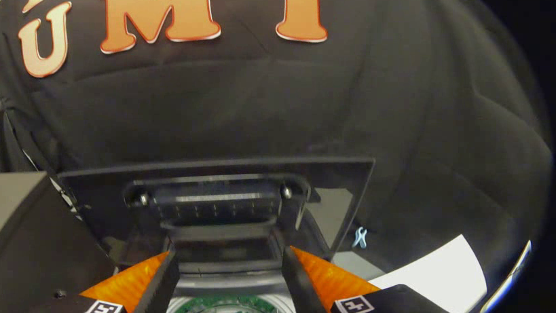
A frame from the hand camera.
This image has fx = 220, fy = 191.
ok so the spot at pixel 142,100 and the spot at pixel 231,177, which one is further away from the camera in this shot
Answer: The spot at pixel 142,100
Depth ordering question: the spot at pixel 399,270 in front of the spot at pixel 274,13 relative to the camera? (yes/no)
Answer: Yes
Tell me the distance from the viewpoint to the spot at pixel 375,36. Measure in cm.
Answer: 62.4cm
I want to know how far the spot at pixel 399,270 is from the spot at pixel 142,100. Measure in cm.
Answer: 92.2cm
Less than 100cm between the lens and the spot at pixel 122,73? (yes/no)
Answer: Yes
